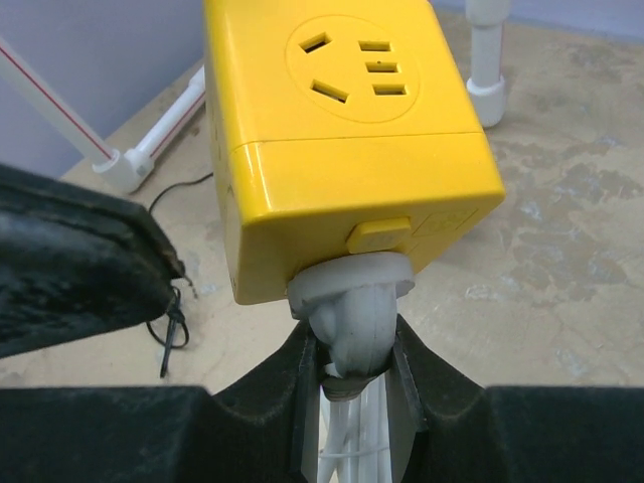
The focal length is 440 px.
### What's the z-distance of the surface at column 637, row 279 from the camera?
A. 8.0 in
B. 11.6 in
B

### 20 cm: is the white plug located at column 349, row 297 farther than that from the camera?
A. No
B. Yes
A

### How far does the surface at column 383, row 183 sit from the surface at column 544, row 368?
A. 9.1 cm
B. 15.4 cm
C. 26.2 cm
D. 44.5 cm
C

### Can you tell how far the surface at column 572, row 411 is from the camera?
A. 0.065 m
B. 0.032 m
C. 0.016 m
B

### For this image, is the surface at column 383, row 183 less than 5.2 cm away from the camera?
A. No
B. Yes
A

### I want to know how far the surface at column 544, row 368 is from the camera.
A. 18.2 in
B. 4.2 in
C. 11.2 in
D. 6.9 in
C

